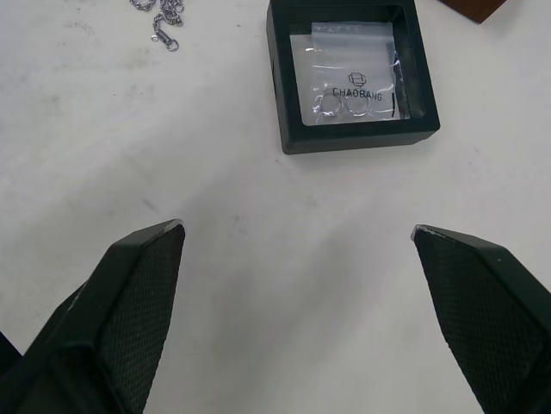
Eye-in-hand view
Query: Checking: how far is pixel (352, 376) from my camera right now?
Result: approx. 0.143 m
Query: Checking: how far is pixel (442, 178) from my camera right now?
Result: approx. 0.163 m
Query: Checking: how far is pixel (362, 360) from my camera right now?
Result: approx. 0.144 m
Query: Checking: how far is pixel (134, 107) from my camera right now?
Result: approx. 0.147 m
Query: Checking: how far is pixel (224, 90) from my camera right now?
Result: approx. 0.154 m
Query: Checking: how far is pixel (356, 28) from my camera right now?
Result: approx. 0.161 m
